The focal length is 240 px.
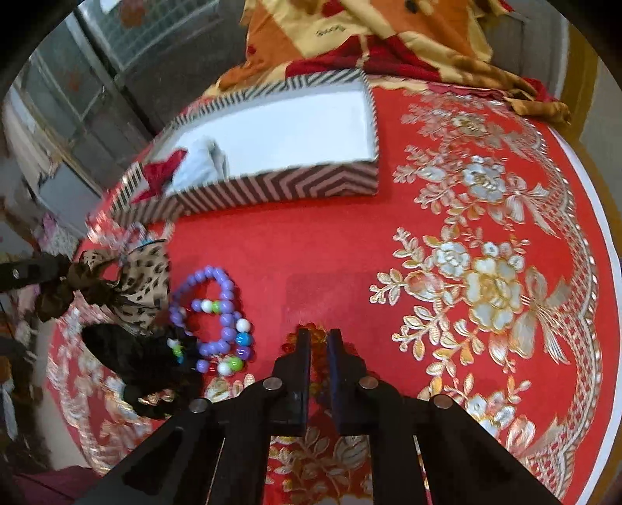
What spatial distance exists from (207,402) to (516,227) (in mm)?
227

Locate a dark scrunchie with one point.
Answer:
(128,354)

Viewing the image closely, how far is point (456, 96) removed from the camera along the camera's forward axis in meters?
0.234

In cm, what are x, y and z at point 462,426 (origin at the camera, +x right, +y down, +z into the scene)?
(4.5, 4.5, 5.0)

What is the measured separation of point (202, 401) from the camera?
6.5 cm

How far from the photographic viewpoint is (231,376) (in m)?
0.144

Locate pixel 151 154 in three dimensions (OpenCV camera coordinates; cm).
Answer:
(-25.6, -19.3, 28.0)

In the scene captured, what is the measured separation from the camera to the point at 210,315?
16.6 cm

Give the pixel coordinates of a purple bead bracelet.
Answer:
[220,311]

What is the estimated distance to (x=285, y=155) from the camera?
223 millimetres

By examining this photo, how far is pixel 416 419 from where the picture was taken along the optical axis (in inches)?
2.41

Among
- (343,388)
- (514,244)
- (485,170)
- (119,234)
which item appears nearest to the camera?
(343,388)

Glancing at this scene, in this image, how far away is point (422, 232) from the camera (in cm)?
15.7

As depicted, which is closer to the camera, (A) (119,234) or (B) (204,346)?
(B) (204,346)

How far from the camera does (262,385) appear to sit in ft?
0.250

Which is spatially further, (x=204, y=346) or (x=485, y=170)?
(x=485, y=170)

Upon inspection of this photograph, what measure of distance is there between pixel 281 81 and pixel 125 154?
150.6 centimetres

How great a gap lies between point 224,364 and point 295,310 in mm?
59

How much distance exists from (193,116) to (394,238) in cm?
39.5

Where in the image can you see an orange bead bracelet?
(317, 342)
